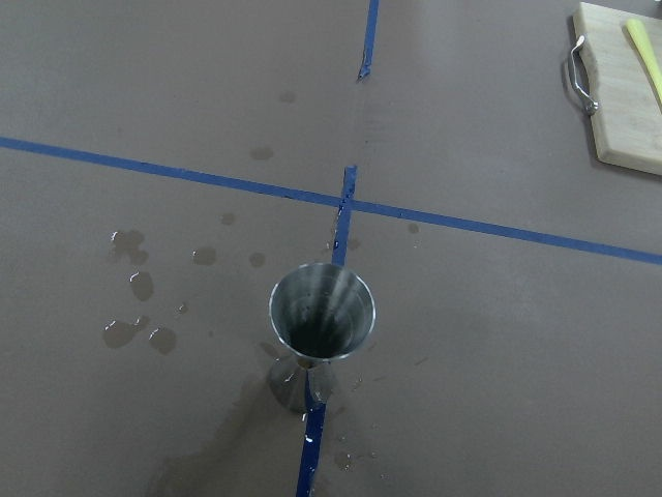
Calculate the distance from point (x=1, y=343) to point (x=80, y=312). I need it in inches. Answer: 1.9 in or so.
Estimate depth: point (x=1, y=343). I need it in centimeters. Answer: That's 30.2 cm.
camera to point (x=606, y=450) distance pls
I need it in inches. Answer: Somewhere near 12.3 in.
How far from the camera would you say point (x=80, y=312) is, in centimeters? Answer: Maybe 31.8 cm.
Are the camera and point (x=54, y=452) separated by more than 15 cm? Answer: yes
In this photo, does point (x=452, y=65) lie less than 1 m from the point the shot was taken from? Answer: yes
